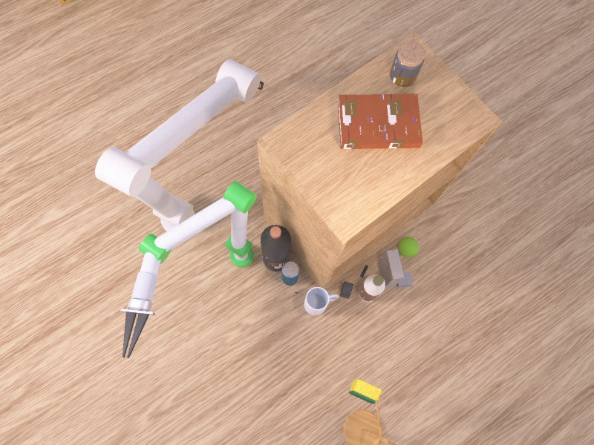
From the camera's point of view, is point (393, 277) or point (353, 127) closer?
point (353, 127)

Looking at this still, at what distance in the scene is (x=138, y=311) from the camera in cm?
133.0

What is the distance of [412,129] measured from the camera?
48.95 inches

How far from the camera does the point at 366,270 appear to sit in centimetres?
175.8

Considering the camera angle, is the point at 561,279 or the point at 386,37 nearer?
the point at 561,279

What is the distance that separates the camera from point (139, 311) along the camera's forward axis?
132.9cm

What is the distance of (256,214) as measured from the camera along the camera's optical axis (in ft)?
5.946

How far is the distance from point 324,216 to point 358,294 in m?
0.606

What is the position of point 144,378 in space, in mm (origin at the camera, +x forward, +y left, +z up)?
(1643, 466, -477)

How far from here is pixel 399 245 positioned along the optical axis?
1.754 metres

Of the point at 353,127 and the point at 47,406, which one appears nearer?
the point at 353,127

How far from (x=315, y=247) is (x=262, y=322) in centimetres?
40.3

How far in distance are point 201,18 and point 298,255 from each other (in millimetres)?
1014

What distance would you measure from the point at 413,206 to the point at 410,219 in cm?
29.8

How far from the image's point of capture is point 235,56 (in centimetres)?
199.6

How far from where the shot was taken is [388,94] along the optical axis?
1269mm

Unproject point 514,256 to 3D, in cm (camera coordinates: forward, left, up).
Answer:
(179.6, -72.7, -11.3)

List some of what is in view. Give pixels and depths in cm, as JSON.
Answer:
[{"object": "jar", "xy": [407, 64], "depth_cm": 121.9}, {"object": "bottle", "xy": [275, 247], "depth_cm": 151.4}, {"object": "can", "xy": [290, 273], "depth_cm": 161.9}, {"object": "box", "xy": [390, 268], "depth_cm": 160.1}]
